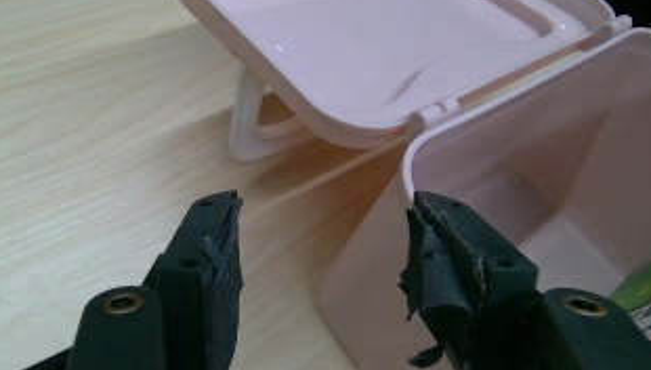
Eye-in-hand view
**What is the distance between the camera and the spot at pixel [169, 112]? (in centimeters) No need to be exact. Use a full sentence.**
Measured from the camera, the spot at pixel [169, 112] is 30 centimeters away.

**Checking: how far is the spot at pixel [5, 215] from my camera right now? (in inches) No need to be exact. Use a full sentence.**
The estimated depth of the spot at pixel [5, 215] from the camera is 9 inches.

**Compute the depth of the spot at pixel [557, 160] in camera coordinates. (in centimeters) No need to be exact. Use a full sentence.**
Looking through the camera, the spot at pixel [557, 160] is about 33 centimeters away.

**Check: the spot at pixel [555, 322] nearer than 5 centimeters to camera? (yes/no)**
No

